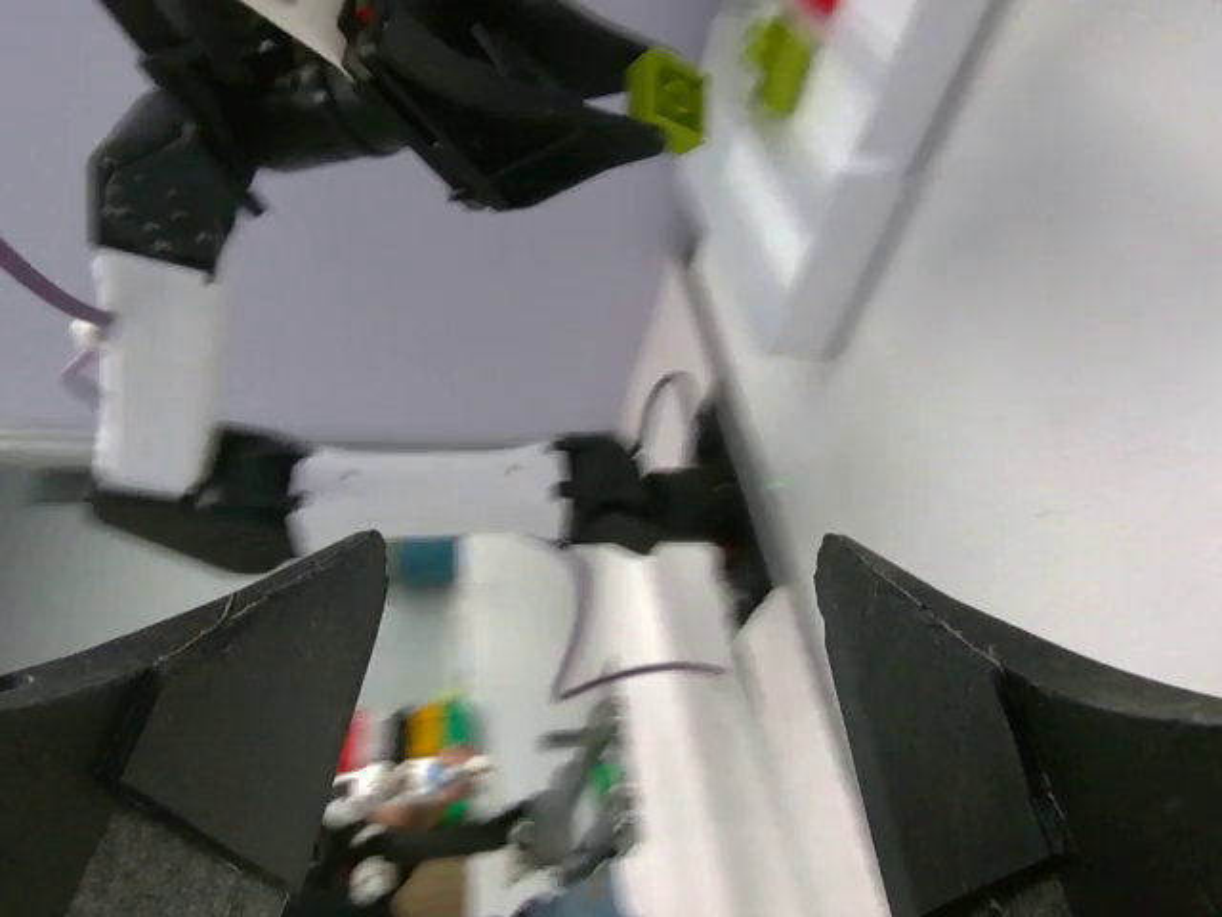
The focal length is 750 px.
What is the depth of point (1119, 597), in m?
0.27
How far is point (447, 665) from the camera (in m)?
2.75
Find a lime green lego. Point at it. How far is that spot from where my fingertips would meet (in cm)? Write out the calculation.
Where the fingertips would meet: pixel (599, 547), depth ≈ 14.9 cm
Lime green lego: pixel (663, 85), depth ≈ 32.0 cm
Forward = object depth − fingertip depth = 32.0 − 14.9 = 17.1 cm
Right of the fingertips ≈ 2.1 cm
Down from the fingertips ≈ -17.7 cm
Straight-line distance = √(forward² + right² + down²) = √(17.1² + 2.1² + (-17.7)²) = 24.7 cm
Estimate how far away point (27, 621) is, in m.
2.82
